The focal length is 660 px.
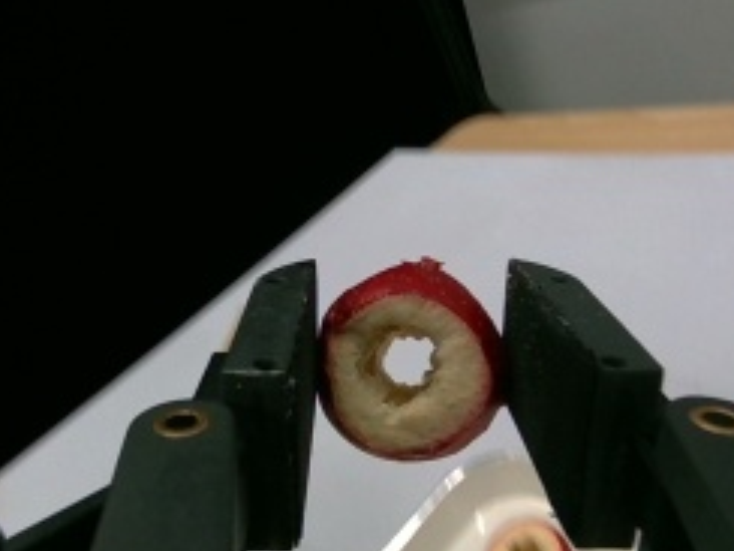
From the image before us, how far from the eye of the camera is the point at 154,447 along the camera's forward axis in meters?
0.062

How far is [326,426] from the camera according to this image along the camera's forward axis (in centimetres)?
35.5

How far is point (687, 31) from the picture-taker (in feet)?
4.751

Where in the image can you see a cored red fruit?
(413, 374)

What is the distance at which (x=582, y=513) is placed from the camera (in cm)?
7.4

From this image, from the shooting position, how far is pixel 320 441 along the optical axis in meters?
0.346

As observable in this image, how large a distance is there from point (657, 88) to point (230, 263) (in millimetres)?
1088

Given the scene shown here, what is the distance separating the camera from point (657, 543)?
6.6cm

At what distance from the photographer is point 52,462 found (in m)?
0.456

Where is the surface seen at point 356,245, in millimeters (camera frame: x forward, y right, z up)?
(520, -9, 24)

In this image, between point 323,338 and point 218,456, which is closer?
point 218,456

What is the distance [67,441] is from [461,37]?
1359 millimetres

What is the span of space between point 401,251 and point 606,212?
0.477 feet

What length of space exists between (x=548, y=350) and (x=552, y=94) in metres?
1.812

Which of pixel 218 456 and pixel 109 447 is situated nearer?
pixel 218 456

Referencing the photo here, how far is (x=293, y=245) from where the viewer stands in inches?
22.69

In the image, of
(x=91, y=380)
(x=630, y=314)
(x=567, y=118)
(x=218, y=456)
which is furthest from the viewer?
(x=91, y=380)

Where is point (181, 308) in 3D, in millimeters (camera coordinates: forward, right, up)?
(1401, -398, -71)
